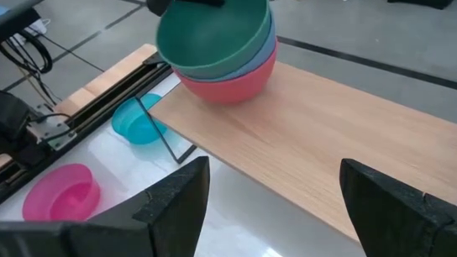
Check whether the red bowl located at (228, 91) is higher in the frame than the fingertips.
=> yep
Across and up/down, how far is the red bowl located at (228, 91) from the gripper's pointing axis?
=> left: 41 millimeters / down: 31 millimeters
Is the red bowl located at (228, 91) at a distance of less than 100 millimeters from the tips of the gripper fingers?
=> nope
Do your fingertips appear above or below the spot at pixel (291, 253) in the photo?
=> above
